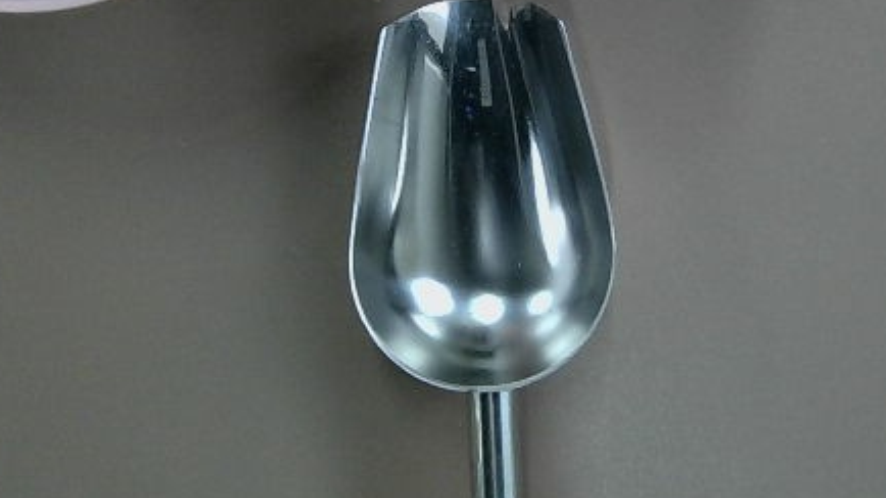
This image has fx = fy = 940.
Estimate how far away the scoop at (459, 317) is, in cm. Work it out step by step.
Real size ≈ 8.6 cm
Endpoints: (360, 317), (599, 317)
Apparent size = 599 - 360 = 239 px
Distance from the camera = focal length × real size / apparent size = 940 × 8.6 / 239 = 33.8 cm
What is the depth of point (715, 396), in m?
0.385
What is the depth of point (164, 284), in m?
0.389
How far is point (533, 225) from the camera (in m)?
0.350
